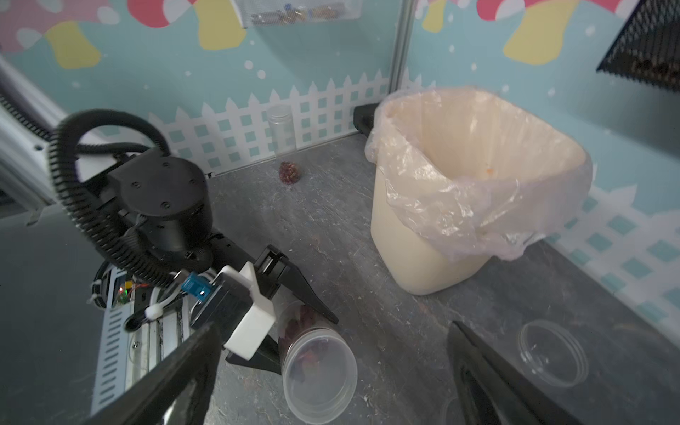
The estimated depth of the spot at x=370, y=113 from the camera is 0.76 m.
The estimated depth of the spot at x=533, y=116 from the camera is 0.34 m.
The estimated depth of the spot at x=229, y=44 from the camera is 0.56 m.
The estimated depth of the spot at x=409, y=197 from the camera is 0.27 m.
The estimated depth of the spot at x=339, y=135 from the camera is 0.87 m.
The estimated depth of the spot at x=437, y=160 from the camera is 0.41 m.
